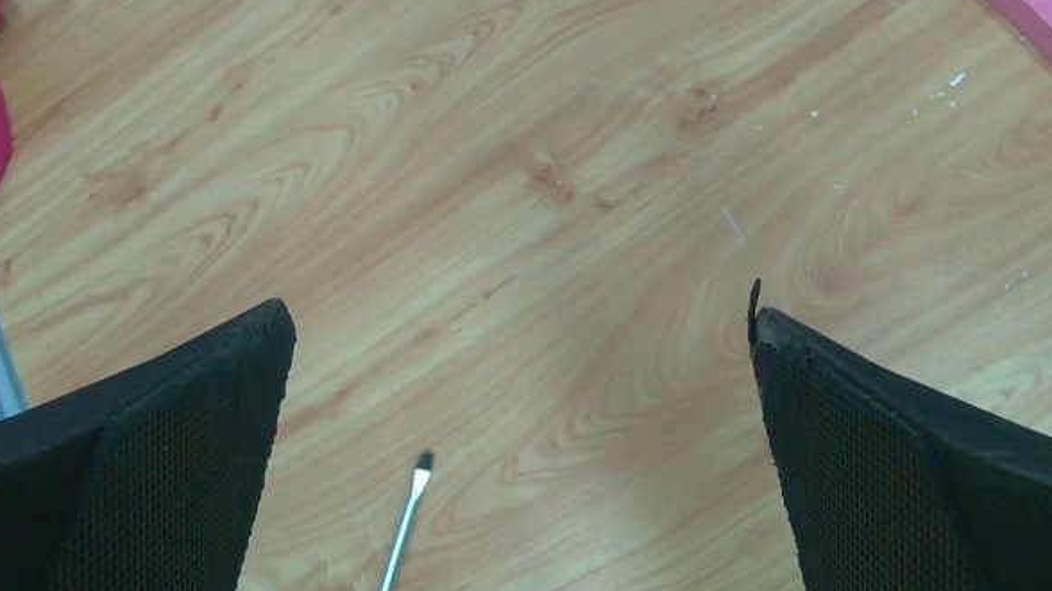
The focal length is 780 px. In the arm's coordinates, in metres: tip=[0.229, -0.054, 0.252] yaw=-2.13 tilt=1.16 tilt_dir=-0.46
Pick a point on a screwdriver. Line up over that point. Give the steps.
Screwdriver: at (390, 573)
Spot straight below the gripper: (624, 388)
Error right in the image ~ -0.115 m
Error up in the image ~ -0.090 m
Image right, in the arm's axes = (cos(yaw), sin(yaw)) = (cos(-2.13), sin(-2.13)) = (-0.531, -0.848)
Image up, in the arm's axes = (-sin(yaw), cos(yaw)) = (0.848, -0.531)
Move = error right * image right + error up * image up = -0.115 * (-0.531, -0.848) + (-0.090) * (0.848, -0.531) = (-0.015, 0.145) m
New position = tip + move = (0.229, -0.054) + (-0.015, 0.145) = (0.214, 0.091) m
Distance to move = sqrt((-0.015)**2 + 0.145**2) = 0.146 m
Lined up to begin with (within 0.02 m)? 0.146 >= 0.02, so no
